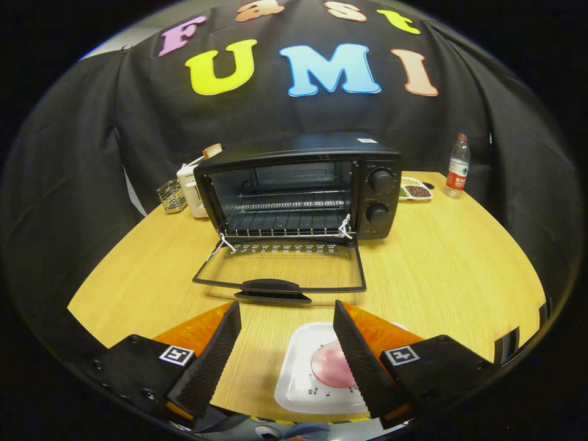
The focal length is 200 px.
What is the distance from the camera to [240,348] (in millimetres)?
205

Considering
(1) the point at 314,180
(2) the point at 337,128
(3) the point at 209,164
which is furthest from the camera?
(2) the point at 337,128

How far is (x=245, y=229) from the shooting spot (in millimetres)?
377

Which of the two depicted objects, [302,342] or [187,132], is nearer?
[302,342]

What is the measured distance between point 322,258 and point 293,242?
0.234ft

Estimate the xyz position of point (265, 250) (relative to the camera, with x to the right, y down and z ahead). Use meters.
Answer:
(-0.054, 0.064, 0.372)

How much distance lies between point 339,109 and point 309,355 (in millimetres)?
800

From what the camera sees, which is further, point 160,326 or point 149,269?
point 149,269

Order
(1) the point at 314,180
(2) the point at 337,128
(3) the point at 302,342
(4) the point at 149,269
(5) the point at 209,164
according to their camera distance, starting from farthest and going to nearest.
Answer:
(2) the point at 337,128, (1) the point at 314,180, (4) the point at 149,269, (5) the point at 209,164, (3) the point at 302,342

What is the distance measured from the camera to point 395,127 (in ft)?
2.072

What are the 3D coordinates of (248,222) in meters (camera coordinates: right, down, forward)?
(-0.090, 0.005, 0.397)

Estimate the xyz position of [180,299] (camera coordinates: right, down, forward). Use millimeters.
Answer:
(-198, 156, 285)

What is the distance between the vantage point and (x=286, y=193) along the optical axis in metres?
0.497

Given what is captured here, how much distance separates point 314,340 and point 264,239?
0.233 m

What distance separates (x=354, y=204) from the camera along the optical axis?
0.324m

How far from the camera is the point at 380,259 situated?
31.6 cm

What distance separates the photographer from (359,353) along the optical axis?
7.6 cm

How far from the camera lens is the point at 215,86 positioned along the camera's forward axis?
583mm

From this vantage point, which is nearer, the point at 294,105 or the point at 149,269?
the point at 149,269

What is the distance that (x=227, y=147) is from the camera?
2.383 feet

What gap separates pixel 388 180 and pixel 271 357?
1.042 ft

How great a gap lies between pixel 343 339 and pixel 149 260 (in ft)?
1.579

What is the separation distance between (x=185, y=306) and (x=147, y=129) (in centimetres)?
92.6
